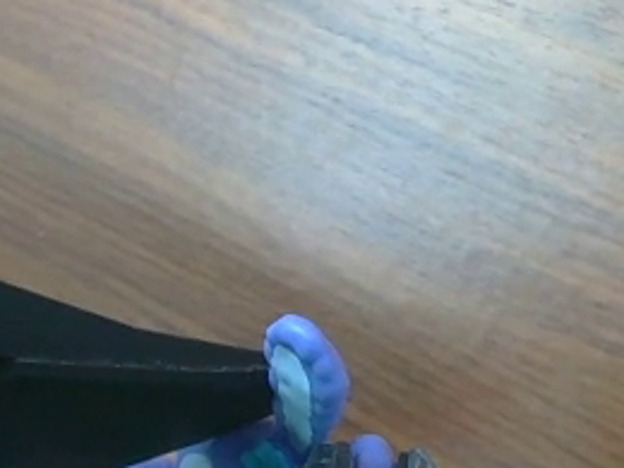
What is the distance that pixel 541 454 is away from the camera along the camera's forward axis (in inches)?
9.40

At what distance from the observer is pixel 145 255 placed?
306mm

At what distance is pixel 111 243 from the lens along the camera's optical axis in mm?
313

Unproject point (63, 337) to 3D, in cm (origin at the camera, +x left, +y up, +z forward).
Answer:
(3.5, -1.5, 13.4)

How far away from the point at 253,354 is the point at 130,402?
0.089ft

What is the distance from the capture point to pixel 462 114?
0.838 ft

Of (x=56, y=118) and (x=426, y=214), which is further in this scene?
(x=56, y=118)

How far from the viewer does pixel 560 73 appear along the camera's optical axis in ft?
0.798

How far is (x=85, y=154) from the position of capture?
31.9cm

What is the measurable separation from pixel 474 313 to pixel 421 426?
0.035 m

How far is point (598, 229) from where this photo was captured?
0.773 feet

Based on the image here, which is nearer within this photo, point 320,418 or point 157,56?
point 320,418

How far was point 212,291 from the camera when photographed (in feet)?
0.959

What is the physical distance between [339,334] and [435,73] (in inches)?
3.03

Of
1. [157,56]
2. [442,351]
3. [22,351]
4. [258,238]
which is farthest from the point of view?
[157,56]

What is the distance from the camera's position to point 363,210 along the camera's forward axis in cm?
26.8

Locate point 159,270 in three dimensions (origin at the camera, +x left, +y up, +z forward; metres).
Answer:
(0.048, -0.012, 0.303)

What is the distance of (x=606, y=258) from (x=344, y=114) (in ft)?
0.279

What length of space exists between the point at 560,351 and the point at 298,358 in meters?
0.113

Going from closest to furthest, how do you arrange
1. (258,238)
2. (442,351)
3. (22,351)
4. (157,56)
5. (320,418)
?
(22,351), (320,418), (442,351), (258,238), (157,56)

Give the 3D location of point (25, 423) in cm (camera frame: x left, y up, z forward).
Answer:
(4.1, -2.7, 13.5)

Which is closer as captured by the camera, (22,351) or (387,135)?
(22,351)

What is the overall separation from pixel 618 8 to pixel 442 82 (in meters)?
0.049
